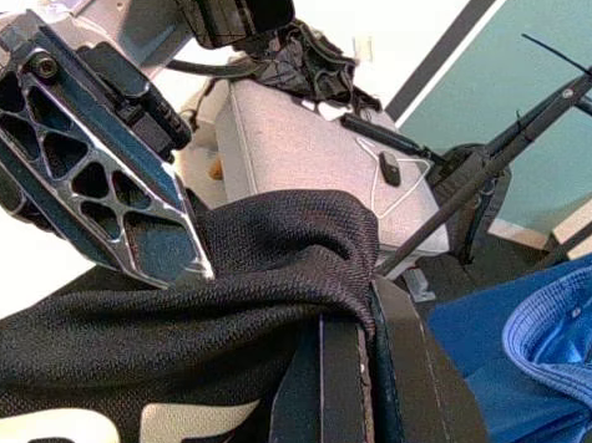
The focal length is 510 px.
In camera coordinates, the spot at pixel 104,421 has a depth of 106 millimeters.
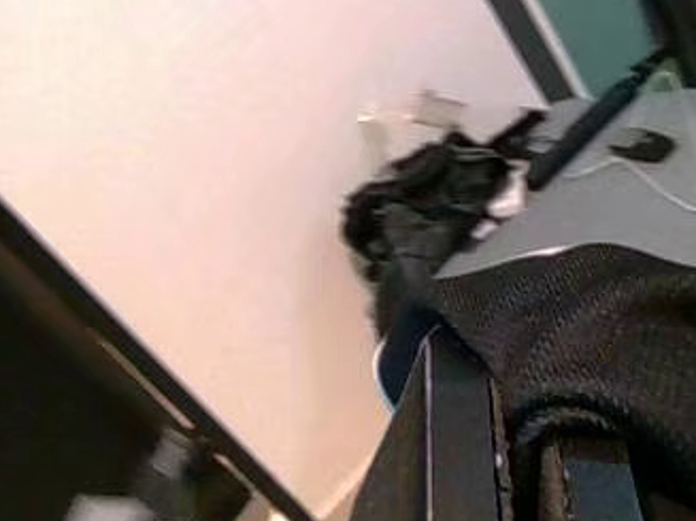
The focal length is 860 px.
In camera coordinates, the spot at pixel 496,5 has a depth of 1355 millimeters.
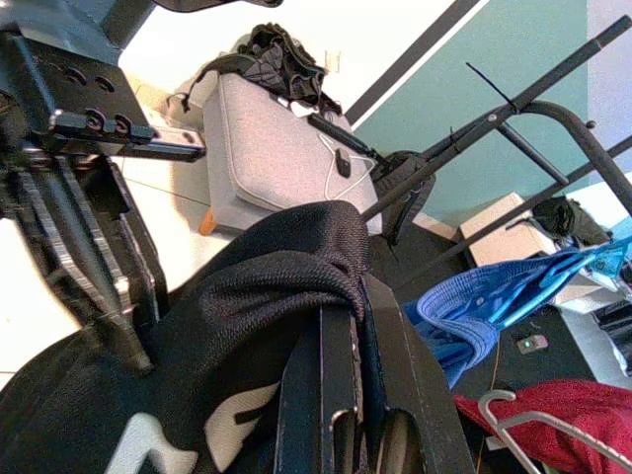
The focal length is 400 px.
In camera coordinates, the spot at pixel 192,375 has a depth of 100 millimeters.
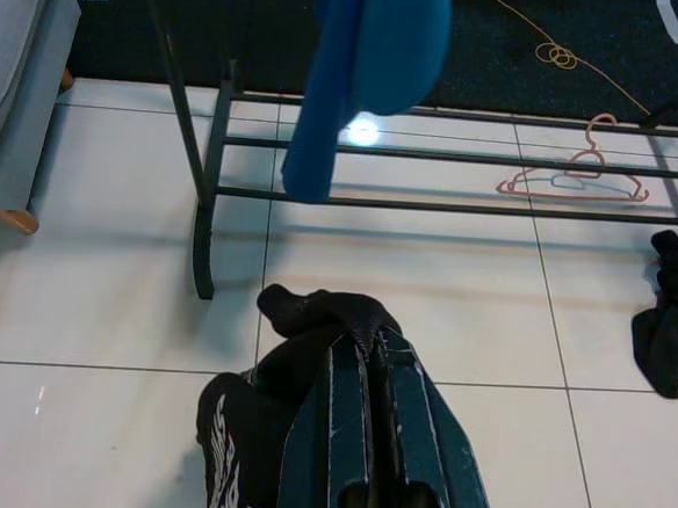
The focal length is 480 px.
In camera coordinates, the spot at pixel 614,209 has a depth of 1048 millimeters.
